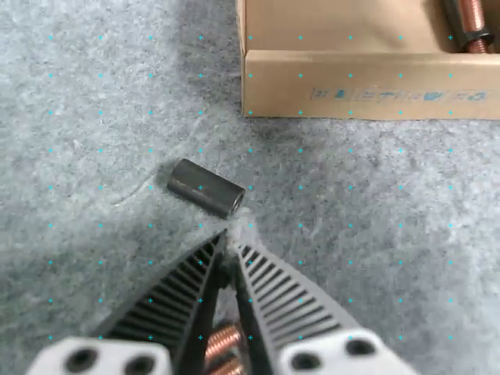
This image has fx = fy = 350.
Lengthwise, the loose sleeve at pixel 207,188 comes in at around 3.5 cm.
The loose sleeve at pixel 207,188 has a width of 1.7 cm.
